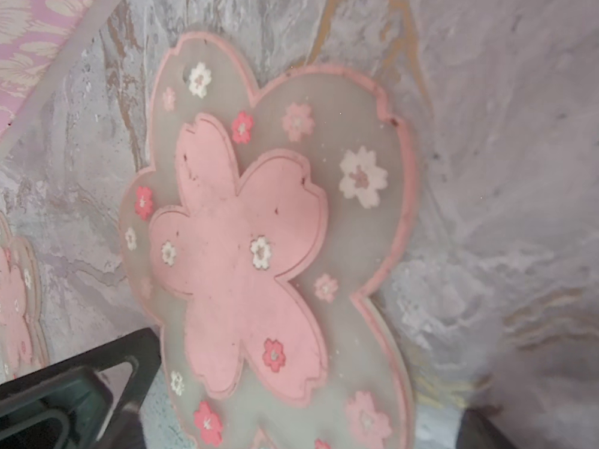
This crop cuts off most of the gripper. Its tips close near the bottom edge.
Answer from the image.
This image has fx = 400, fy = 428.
tool-frame up/down offset to the pink flower coaster at column 268, row 209 (metres; positive means down):
-0.028
remaining TCP advance to the pink flower coaster at column 268, row 209 (metres):
0.055
